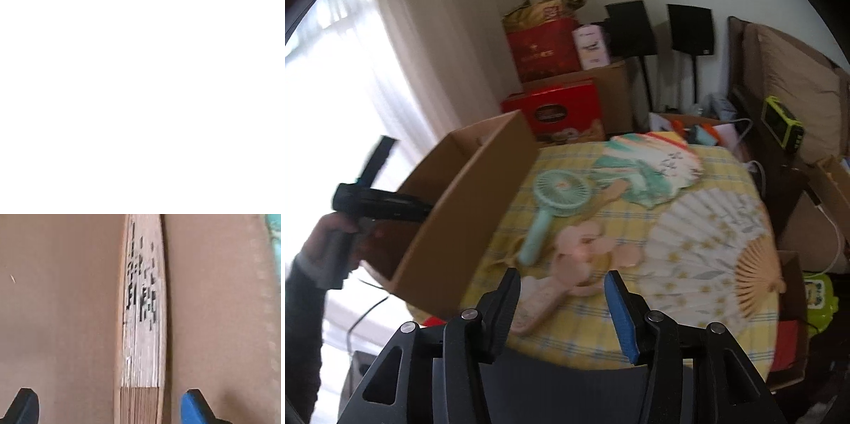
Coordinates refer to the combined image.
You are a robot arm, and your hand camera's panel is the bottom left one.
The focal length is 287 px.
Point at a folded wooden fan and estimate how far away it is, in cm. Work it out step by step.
Pixel: (142, 347)
Endpoints: (117, 363), (165, 364)
Size in the image = sqrt((165 - 117)**2 + (364 - 363)**2) = 48 px
True size ~ 3.3 cm
Distance from the camera = focal length * true size / size in the image = 287 * 3.3 / 48 = 19.7 cm
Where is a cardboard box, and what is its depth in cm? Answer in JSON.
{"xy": [0, 310], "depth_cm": 19.3}
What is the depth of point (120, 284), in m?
0.199
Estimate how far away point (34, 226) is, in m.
0.217
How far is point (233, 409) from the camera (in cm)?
12.2
